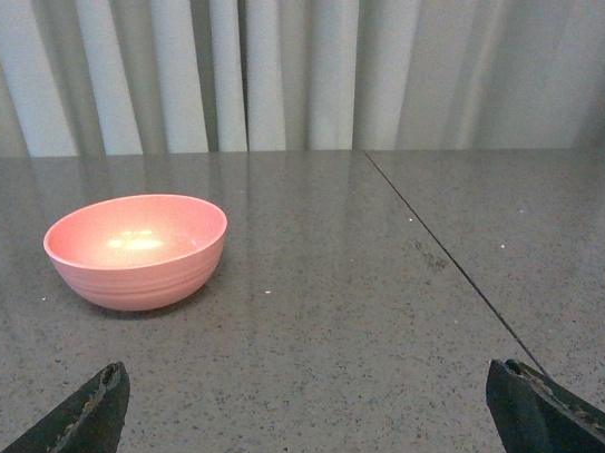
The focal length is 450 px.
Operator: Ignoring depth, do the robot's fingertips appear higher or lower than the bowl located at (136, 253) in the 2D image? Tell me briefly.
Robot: In the 2D image, the robot's fingertips appear lower than the bowl located at (136, 253).
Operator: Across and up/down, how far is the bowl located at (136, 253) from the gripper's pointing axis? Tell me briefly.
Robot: Move the gripper 4.7 inches left and 4.5 inches down.
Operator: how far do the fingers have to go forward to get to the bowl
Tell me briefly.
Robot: About 10.9 inches along the axis.
